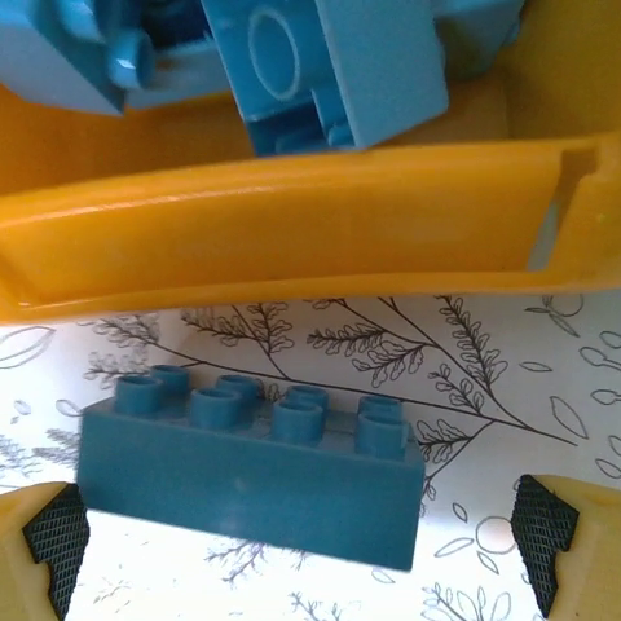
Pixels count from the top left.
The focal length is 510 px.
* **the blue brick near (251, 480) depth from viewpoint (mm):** 89
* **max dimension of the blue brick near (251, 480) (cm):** 6.2
